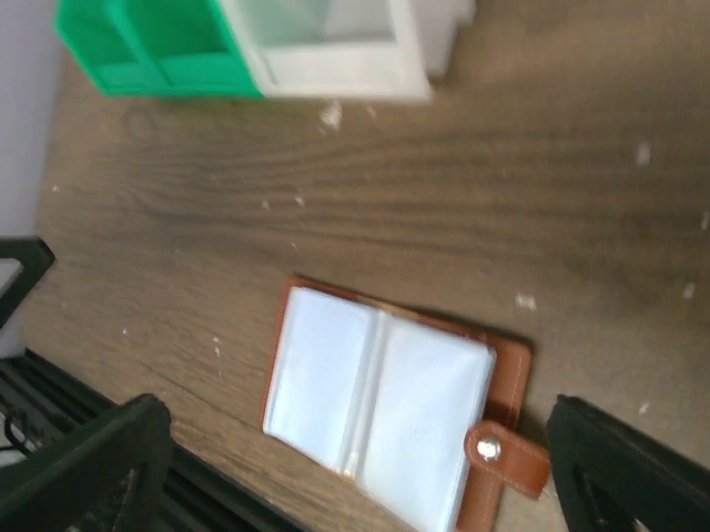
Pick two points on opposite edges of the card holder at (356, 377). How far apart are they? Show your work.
Actual span ≈ 9.6 cm
Opposite edges: (380, 503), (435, 318)
Span in pixels = sqrt((435 - 380)^2 + (503 - 318)^2) = 193 px
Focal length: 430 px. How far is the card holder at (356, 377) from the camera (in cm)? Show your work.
Distance from the camera = focal length * actual span / span in pixels = 430 * 9.6 / 193 = 21.4 cm
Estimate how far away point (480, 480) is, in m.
0.198
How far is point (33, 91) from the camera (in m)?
0.606
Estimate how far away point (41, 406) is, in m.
0.493
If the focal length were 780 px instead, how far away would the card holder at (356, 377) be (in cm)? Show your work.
Distance from the camera = focal length * actual span / span in pixels = 780 * 9.6 / 193 = 38.8 cm
